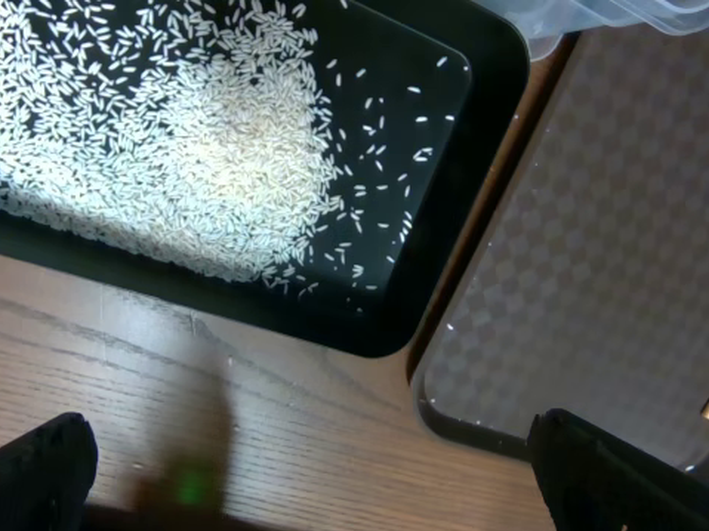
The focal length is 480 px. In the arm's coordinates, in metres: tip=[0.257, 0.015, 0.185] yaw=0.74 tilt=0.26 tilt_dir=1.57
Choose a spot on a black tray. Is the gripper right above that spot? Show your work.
Black tray: pixel (472, 89)
Spot straight below the gripper: (249, 238)
Error right in the image ≈ 0.128 m
Error up in the image ≈ 0.084 m
Image right, in the arm's axes = (cos(yaw), sin(yaw)) = (cos(0.74), sin(0.74)) = (0.738, 0.674)
Image up, in the arm's axes = (-sin(yaw), cos(yaw)) = (-0.674, 0.738)
Move = error right · image right + error up · image up = 0.128 · (0.738, 0.674) + 0.084 · (-0.674, 0.738) = (0.038, 0.148) m
New position = tip + move = (0.257, 0.015) + (0.038, 0.148) = (0.295, 0.163) m
Length of the move = √(0.038² + 0.148²) = 0.153 m
Lined up (within 0.02 m)? 0.153 ≥ 0.02, so no
